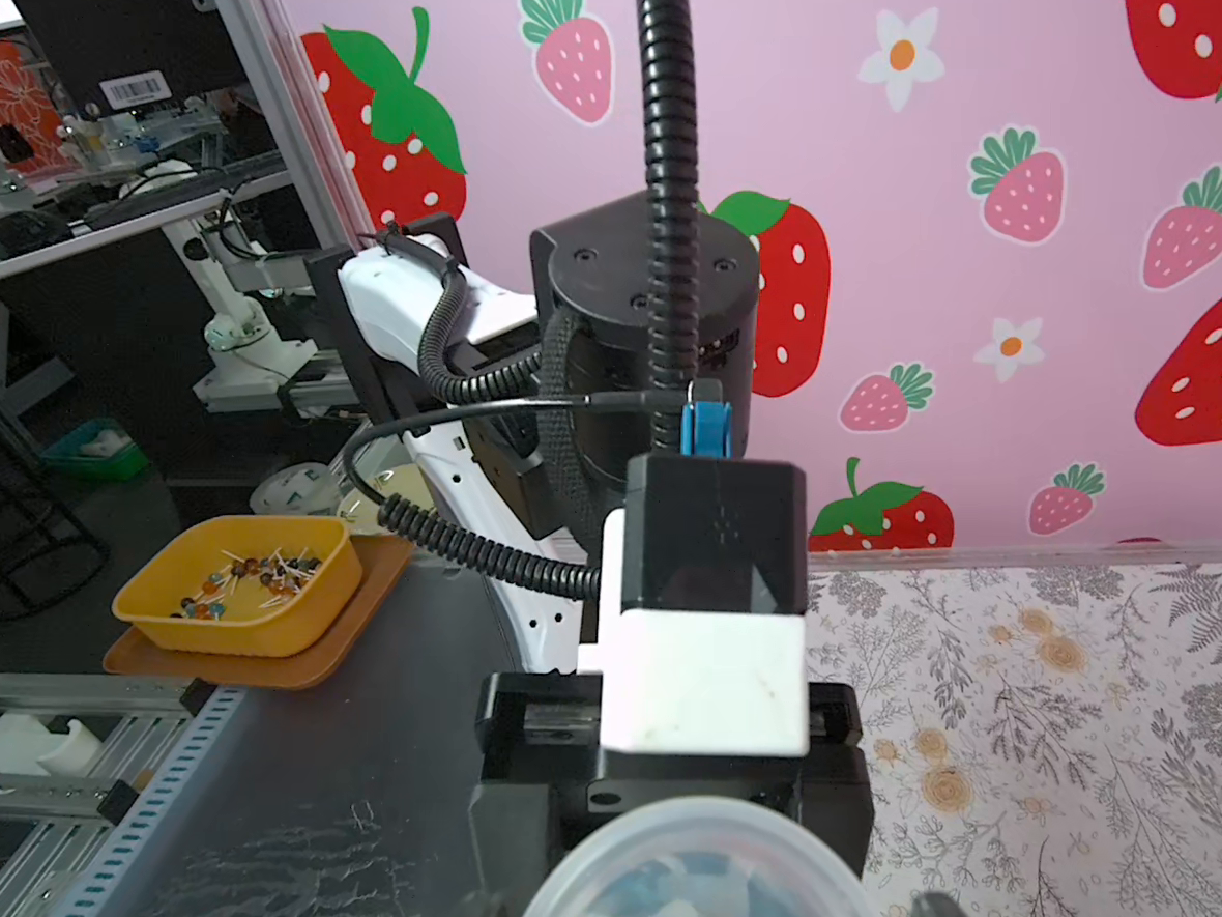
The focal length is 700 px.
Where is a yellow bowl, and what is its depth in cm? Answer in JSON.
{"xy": [260, 629], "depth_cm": 71.9}
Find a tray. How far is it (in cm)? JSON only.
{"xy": [136, 655], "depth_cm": 78.5}
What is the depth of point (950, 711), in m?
0.630
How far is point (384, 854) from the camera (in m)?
0.591
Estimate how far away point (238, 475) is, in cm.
127.2
